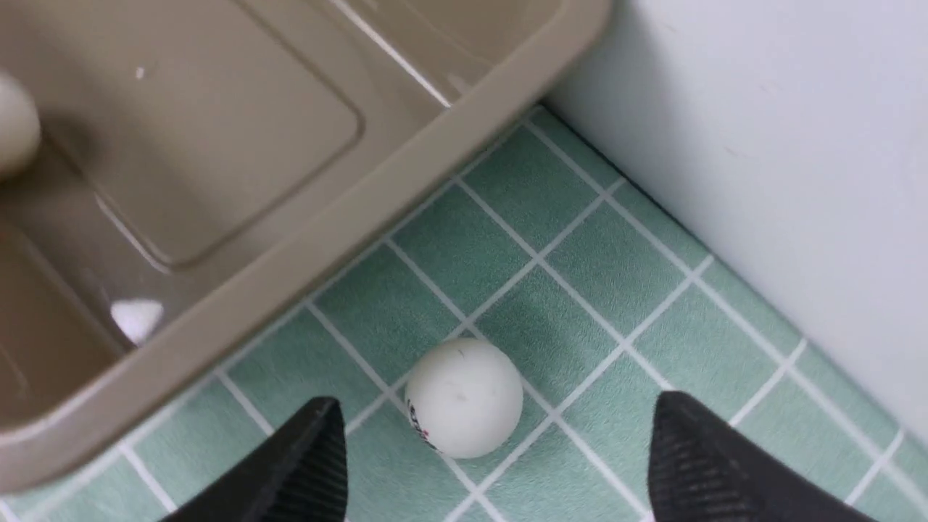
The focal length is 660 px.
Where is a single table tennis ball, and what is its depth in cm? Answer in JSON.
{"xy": [464, 396], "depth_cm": 20.7}
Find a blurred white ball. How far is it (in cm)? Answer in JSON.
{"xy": [14, 122], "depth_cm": 24.4}
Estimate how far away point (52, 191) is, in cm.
26.0
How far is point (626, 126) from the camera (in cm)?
26.5
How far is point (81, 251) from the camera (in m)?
0.25
